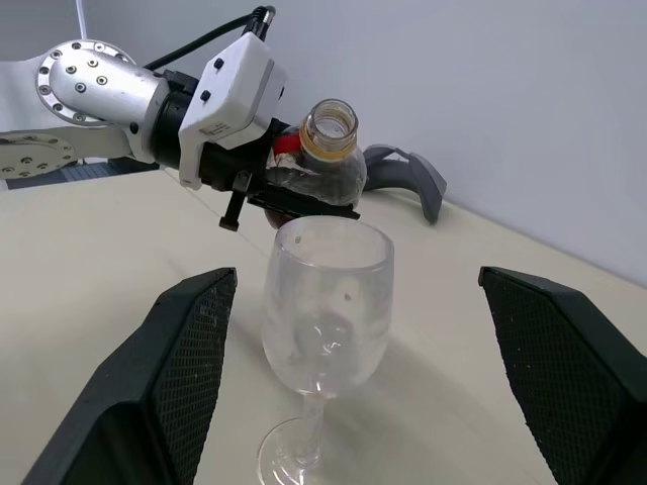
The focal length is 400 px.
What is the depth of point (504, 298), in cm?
9.0
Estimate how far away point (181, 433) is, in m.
0.066
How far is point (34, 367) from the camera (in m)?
0.312
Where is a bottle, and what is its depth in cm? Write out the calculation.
Location: (317, 161)
Endpoints: (309, 195), (340, 100)
Size in pixels = sqrt((340 - 309)**2 + (195 - 100)**2) = 100 px
True size ~ 5.9 cm
Depth = focal length * true size / size in pixels = 400 * 5.9 / 100 = 23.6 cm
